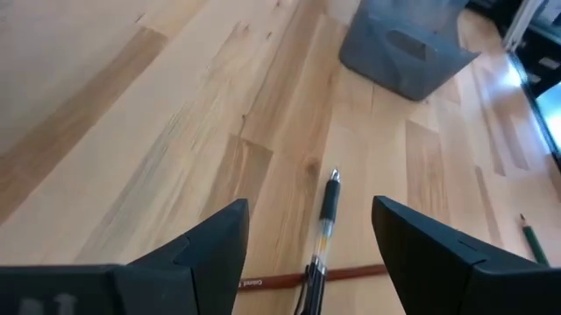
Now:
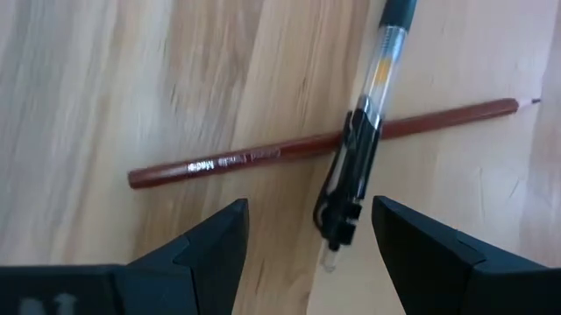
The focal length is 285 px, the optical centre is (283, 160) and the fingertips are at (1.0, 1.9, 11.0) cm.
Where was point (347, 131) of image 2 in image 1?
[307, 275]
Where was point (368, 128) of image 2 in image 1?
[318, 274]
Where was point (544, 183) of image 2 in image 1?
out of view
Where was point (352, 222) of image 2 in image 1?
out of view
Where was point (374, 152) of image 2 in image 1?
[323, 290]
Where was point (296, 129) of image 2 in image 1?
[271, 269]
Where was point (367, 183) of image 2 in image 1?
[321, 309]
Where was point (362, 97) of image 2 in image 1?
[314, 256]
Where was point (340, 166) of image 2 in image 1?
[304, 296]
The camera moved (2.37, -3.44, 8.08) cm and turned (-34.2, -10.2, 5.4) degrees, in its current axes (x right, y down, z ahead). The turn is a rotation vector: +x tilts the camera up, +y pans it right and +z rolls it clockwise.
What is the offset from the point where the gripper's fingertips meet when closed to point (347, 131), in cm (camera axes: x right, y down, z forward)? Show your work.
Match in image 1: (307, 275)
Lens distortion: small
Corrected for the turn = (307, 275) rotated by (34.2, 10.2, -5.4) degrees = (361, 94)
Parallax in y = 94 - 131 = -37 px
Pixels from centre = 94 - 160 = -66 px
Depth = (focal length * move down - pixels from centre * move ahead) / parallax = (285 * (-3.44) - (-66) * 8.08) / (-37) = (-980.4 - (-533.28)) / (-37) = -447.12 / (-37) = 12.1 cm
Right of the camera = (x - centre x) * depth / focal length = (347 - 283) * 12.1 / 285 = 2.7 cm
Down from the camera = (y - centre y) * depth / focal length = (131 - 160) * 12.1 / 285 = -1.2 cm
Offset = (right, down, depth) - fingertips = (2.7, -1.2, 12.1) - (1.0, 1.9, 11.0) = (1.7, -3.1, 1.1) cm
Would the fingertips close on that exact spot? no
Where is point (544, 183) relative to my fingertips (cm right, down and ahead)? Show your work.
Match in image 1: out of view, so can't triangulate
Depth by eye ≈ 13.0 cm
Right of the camera ≈ 12.1 cm
Down from the camera ≈ 1.0 cm
Offset = (right, down, depth) - fingertips = (12.1, 1.0, 13.0) - (1.0, 1.9, 11.0) = (11.1, -0.9, 2.0) cm
Would the fingertips close on that exact spot? no
